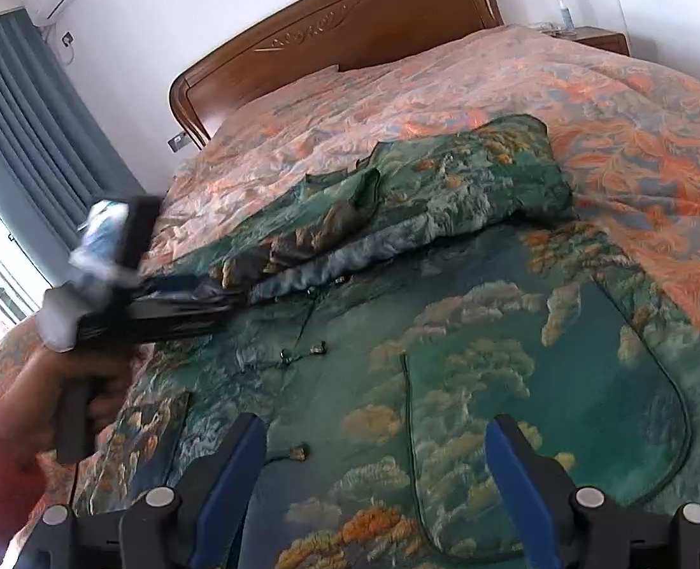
Given the spot at pixel 436,167 and the spot at pixel 237,566, return the one farther from the camera. spot at pixel 436,167
How much larger is the depth of the spot at pixel 376,28 than that of the spot at pixel 669,202 in millimetres? Just the number. 1331
If you stretched a string from the spot at pixel 669,202 straight to the spot at pixel 525,350, how long would it be in millimetres? Just the number. 220
Need depth of the spot at pixel 525,350 from the camera. Report lengths in millimetres. Just the number. 210
Can you tell how far the spot at pixel 411,285 is from the camera in millimetres? Just the number. 314
